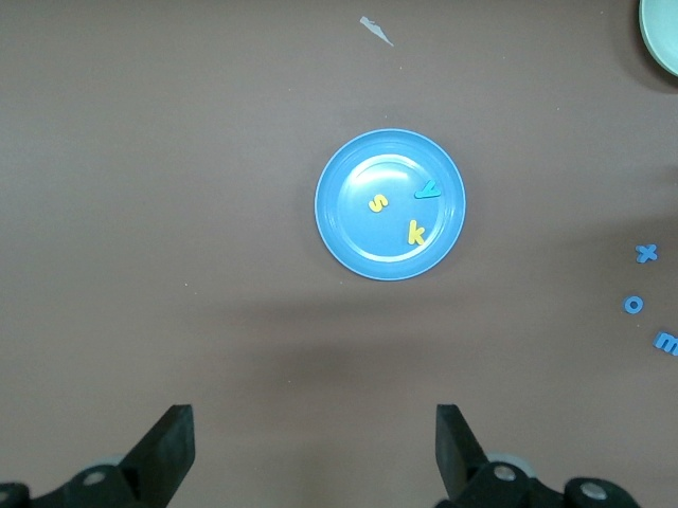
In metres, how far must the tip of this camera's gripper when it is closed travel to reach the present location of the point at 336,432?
0.474

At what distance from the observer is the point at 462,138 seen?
1.804ft

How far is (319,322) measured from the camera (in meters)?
0.579

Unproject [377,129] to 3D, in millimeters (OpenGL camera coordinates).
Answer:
(47, 173, -549)

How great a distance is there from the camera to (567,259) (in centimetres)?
56.9

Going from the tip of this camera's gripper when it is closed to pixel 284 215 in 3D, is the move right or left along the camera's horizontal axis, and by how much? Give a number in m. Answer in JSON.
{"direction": "left", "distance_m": 0.069}

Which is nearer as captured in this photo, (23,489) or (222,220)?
(23,489)

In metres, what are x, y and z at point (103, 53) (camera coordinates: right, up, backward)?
(-0.315, 0.271, -0.537)

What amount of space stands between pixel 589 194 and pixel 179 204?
562 millimetres

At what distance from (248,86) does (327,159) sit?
142mm

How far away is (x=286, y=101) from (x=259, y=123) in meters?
0.047

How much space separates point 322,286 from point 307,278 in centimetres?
2.3

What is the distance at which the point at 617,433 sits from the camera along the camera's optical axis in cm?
59.9

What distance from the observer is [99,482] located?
0.332 feet

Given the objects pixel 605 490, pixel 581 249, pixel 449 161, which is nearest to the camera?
pixel 605 490

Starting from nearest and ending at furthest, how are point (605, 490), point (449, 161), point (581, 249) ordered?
point (605, 490) → point (449, 161) → point (581, 249)

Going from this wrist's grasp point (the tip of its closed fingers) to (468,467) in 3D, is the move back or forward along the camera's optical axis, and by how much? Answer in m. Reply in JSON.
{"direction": "back", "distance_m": 0.051}

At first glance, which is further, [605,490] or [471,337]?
[471,337]

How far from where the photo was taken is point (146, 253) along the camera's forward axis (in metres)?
0.568

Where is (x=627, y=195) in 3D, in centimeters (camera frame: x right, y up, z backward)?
(39.2, 8.7, -55.9)

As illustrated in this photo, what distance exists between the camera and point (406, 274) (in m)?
0.551

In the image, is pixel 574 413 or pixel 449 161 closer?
pixel 449 161

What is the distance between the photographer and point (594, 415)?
59.6 cm

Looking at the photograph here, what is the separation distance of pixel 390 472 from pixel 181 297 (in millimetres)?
397

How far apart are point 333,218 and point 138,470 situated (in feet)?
1.478

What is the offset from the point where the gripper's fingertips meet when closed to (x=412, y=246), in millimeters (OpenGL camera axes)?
(106, 79, -393)

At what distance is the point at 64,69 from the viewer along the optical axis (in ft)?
1.768
